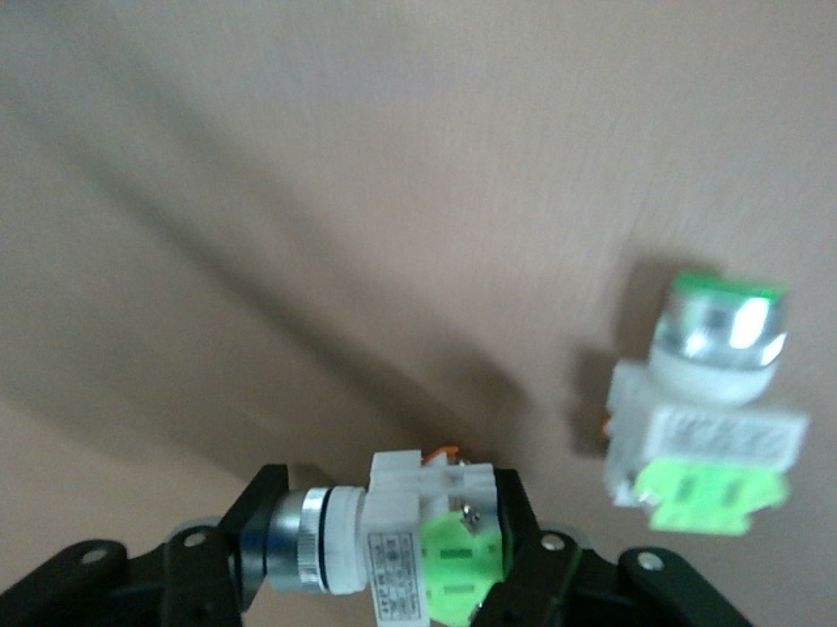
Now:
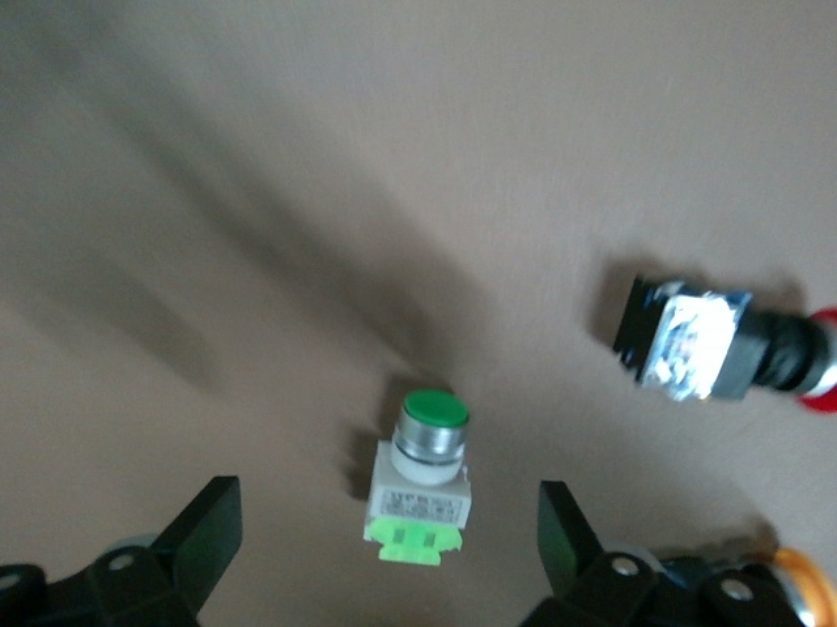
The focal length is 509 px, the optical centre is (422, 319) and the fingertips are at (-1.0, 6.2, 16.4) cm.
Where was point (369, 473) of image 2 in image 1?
[601, 412]
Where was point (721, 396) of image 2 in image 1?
out of view
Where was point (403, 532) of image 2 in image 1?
[692, 483]
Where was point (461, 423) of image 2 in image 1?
[775, 301]
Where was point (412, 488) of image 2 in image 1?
[707, 409]
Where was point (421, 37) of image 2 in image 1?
out of view
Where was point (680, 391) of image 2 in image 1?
out of view
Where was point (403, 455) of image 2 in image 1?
[682, 361]
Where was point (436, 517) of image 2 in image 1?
[744, 456]
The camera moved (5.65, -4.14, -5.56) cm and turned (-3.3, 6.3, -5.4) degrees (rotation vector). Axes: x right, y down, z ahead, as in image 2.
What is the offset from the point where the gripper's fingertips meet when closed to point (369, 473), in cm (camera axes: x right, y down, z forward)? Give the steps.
Same point in image 1: (601, 412)
Lens distortion: small
With the camera's turn undone = (601, 412) rotated by (3.3, -6.3, 5.4) degrees = (531, 393)
Shift in x = 531 − 369 = 162 px
Pixels from centre = 531 − 422 = 109 px
Depth = (focal length × move right − pixels from centre × move ahead) / shift = (509 × 5.65 − 109 × (-5.56)) / 162 = (2875.85 − (-606.04)) / 162 = 3481.89 / 162 = 21.5 cm
Right of the camera = (x − centre x) × depth / focal length = (369 − 422) × 21.5 / 509 = -2.2 cm
Down from the camera = (y − centre y) × depth / focal length = (473 − 319) × 21.5 / 509 = 6.5 cm
Offset = (right, down, depth) − fingertips = (-2.2, 6.5, 21.5) − (-1.0, 6.2, 16.4) = (-1.2, 0.3, 5.1) cm
Between the fingers? no
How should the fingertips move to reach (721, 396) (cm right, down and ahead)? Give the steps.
Same point in image 1: out of view, so can't triangulate
Depth ≈ 17.4 cm
Right of the camera = (x − centre x) × depth / focal length = (721 − 422) × 17.4 / 509 = 10.2 cm
Down from the camera = (y − centre y) × depth / focal length = (396 − 319) × 17.4 / 509 = 2.6 cm
Offset = (right, down, depth) − fingertips = (10.2, 2.6, 17.4) − (-1.0, 6.2, 16.4) = (11.2, -3.6, 1.0) cm
Between the fingers? no
